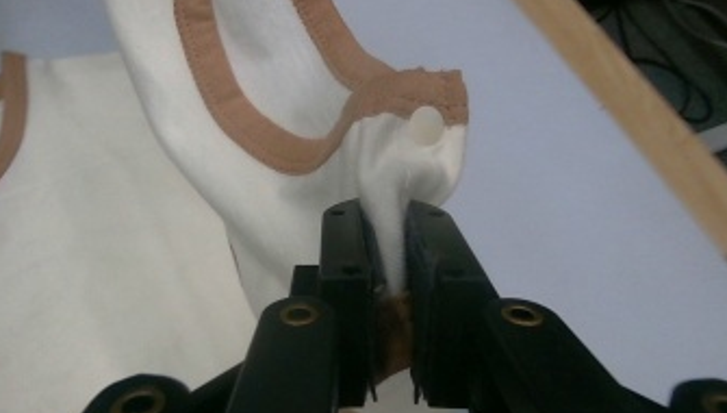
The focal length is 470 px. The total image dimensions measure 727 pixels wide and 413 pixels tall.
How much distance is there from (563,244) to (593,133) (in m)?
0.104

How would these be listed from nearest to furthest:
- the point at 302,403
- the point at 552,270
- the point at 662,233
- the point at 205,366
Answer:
the point at 302,403 → the point at 205,366 → the point at 552,270 → the point at 662,233

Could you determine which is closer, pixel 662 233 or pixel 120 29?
pixel 120 29

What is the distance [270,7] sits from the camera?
12.7 cm

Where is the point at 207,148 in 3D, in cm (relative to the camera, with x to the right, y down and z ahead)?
(-4.4, -1.6, 12.9)

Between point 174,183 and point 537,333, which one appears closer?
point 537,333

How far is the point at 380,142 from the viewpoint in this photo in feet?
0.335

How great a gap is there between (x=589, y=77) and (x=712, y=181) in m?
0.130

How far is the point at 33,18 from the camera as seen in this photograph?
0.278 m

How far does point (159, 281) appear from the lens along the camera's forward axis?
0.224m

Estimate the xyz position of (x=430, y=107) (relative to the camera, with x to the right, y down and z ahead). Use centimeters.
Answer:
(1.4, -2.1, 10.2)

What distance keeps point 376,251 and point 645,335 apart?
258 millimetres

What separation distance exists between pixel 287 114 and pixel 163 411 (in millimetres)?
92

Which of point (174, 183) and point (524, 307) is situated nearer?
point (524, 307)

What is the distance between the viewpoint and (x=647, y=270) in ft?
1.014

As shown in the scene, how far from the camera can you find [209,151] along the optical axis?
129mm

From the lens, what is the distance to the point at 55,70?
0.867 feet

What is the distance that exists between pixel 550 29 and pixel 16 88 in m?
0.420

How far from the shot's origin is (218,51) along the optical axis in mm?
133

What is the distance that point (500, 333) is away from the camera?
6.6cm

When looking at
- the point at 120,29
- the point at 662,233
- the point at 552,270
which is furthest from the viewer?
the point at 662,233

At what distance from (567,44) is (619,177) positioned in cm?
15.8

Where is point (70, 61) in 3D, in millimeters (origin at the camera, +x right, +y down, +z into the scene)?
(-174, -86, 270)
